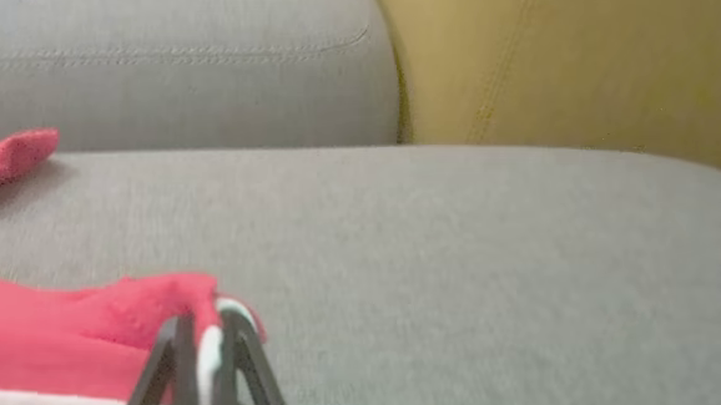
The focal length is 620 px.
(1) Find the depth of the point at (660, 126).
A. 1010 millimetres B. 507 millimetres C. 255 millimetres D. 2009 millimetres
Solution: B
(2) How much farther than the point at (112, 266) is the point at (509, 222) from the camera?
A. 73 millimetres B. 44 millimetres
Solution: A
(3) Could you tell me how far apart the point at (112, 266) and the point at (509, 222) really are?
A. 100 millimetres B. 174 millimetres
Solution: B
(4) Does the point at (589, 333) lie beyond 170 millimetres of the camera?
A. Yes B. No
Solution: A
(5) closer to camera: the point at (523, 62) or the point at (448, 153)?
A. the point at (448, 153) B. the point at (523, 62)
Solution: A
(6) distance from camera to the point at (314, 6)?
A. 320 millimetres B. 514 millimetres C. 199 millimetres
Solution: B
